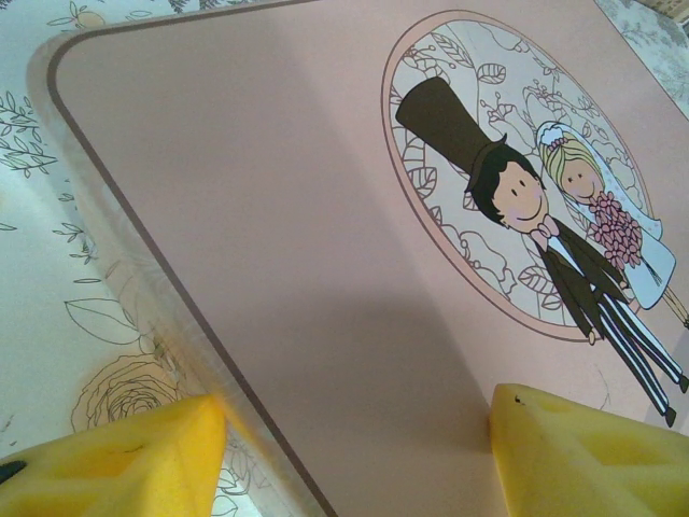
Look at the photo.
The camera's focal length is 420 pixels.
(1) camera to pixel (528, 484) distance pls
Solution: Close to 0.074 m.
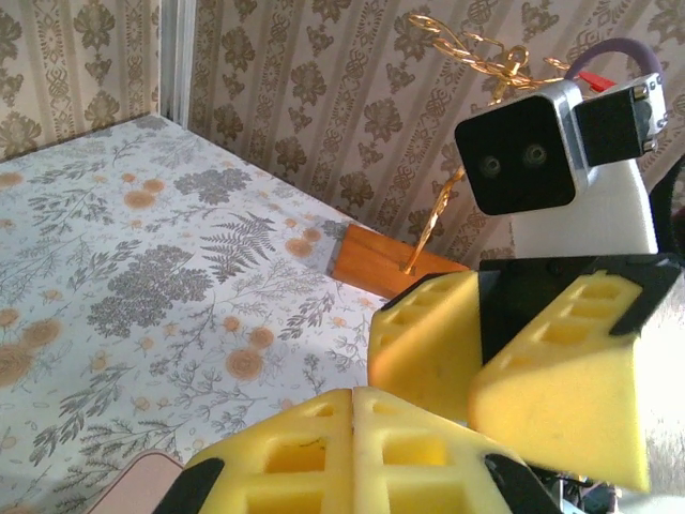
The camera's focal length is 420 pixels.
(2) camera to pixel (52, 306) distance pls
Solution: Close to 0.438 m.
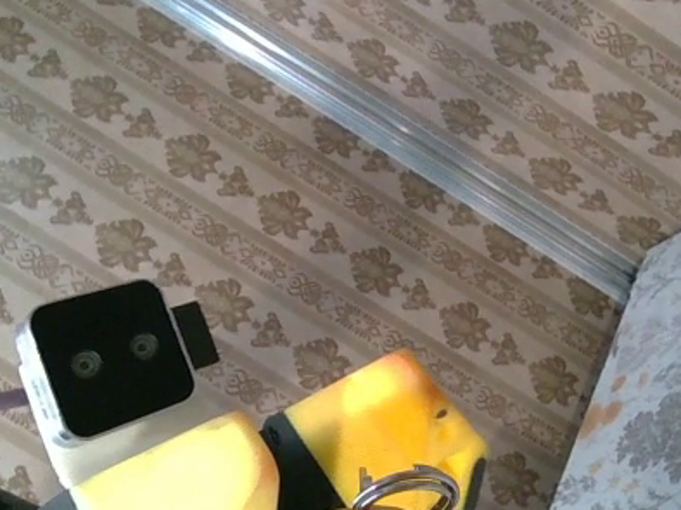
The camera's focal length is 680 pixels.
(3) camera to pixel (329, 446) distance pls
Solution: Close to 0.171 m.
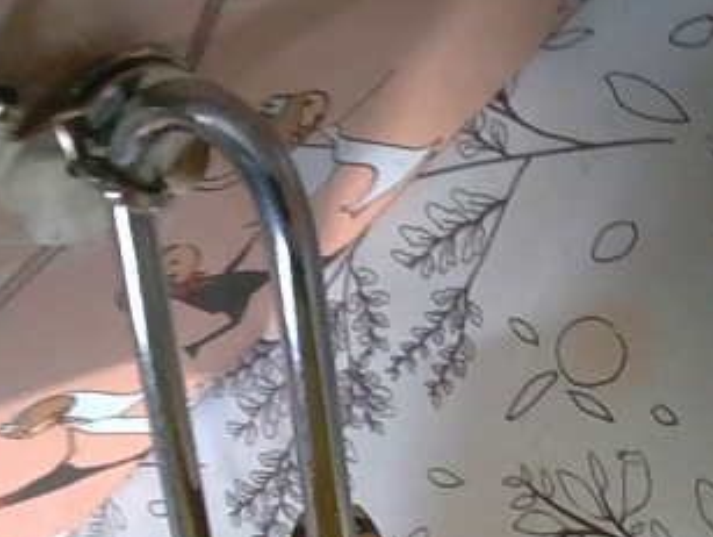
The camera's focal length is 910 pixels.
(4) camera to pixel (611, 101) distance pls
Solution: Close to 0.113 m.
